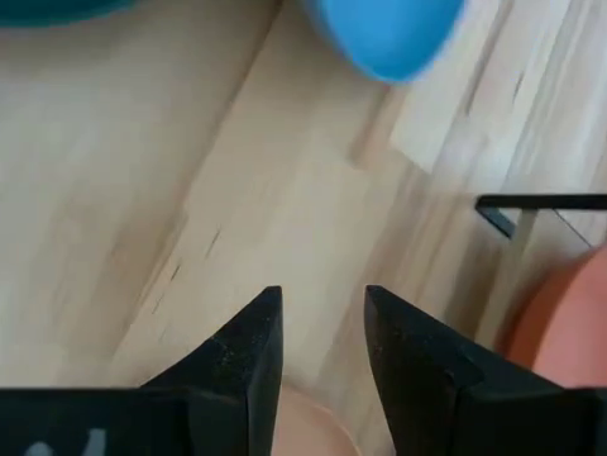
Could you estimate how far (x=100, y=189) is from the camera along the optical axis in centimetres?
17.1

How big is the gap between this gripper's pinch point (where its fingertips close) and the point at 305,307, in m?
0.123

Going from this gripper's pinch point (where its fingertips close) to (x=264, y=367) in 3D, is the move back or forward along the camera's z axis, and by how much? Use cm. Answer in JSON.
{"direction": "back", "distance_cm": 3.7}

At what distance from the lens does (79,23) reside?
16.1 centimetres

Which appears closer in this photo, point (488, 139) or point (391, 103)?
point (391, 103)

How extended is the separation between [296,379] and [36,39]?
20.2 centimetres

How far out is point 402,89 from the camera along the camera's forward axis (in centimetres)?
25.0

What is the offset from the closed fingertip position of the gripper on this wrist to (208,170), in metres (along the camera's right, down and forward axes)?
(-0.052, -0.046, 0.085)

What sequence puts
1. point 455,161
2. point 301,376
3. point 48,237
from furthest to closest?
point 455,161 → point 301,376 → point 48,237

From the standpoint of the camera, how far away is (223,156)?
0.197 m

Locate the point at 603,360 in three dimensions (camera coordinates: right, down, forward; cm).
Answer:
(21.3, 9.4, 29.5)

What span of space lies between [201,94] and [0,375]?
14.5 cm

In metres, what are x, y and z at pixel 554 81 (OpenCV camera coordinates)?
(0.200, -0.117, 0.332)

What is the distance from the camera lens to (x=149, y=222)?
18.3 centimetres

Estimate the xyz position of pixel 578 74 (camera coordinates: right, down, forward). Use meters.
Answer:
(0.230, -0.129, 0.349)

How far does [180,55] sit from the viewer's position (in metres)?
0.182

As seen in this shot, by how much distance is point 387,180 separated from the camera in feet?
0.823

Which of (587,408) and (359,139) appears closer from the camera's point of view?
(587,408)

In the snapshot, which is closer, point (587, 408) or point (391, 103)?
point (587, 408)

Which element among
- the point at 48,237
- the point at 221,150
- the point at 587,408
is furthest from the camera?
the point at 221,150

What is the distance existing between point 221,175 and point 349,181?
76 millimetres

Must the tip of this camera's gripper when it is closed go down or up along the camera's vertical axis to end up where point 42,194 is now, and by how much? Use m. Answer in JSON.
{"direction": "up", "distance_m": 0.032}

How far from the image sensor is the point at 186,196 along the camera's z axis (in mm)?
190

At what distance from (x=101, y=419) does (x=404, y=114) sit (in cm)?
24.7

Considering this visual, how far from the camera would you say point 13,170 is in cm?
15.5

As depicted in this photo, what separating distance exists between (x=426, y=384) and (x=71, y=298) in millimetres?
156

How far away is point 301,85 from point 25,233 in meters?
0.145
